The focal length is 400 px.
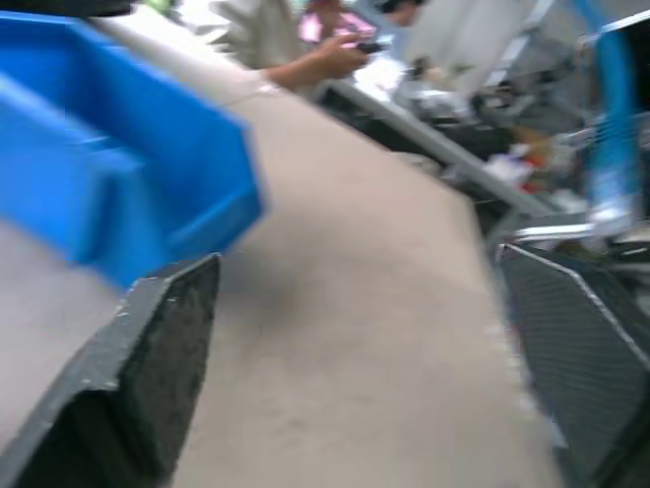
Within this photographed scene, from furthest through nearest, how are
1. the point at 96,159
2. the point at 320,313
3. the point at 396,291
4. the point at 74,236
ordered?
1. the point at 396,291
2. the point at 320,313
3. the point at 74,236
4. the point at 96,159

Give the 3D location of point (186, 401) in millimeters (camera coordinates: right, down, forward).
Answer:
(-27, 30, 76)

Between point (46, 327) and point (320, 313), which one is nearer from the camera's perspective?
point (46, 327)

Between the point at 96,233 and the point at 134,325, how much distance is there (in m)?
0.157

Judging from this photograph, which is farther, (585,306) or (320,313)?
(320,313)

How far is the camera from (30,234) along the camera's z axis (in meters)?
0.221

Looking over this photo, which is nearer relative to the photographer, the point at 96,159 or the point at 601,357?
the point at 601,357

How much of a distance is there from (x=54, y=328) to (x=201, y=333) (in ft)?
0.491

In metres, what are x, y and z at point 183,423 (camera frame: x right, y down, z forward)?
(-0.027, 0.033, 0.074)

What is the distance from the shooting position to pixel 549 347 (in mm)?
78

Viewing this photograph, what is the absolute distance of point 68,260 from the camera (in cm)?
22.1

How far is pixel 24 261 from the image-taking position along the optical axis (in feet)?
0.688

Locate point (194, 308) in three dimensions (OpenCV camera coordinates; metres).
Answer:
(-0.026, 0.013, 0.079)

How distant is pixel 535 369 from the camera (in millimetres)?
82

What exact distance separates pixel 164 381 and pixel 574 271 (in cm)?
7.4

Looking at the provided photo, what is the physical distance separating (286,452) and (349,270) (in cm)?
19.7

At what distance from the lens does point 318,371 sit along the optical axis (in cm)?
25.4

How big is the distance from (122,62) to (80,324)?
0.559 ft

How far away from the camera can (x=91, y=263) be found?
217mm

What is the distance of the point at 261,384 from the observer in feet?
0.735

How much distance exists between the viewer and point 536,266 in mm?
85

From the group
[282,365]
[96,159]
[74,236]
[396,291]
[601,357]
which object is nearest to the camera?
[601,357]

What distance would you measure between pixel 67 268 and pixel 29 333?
0.149 ft
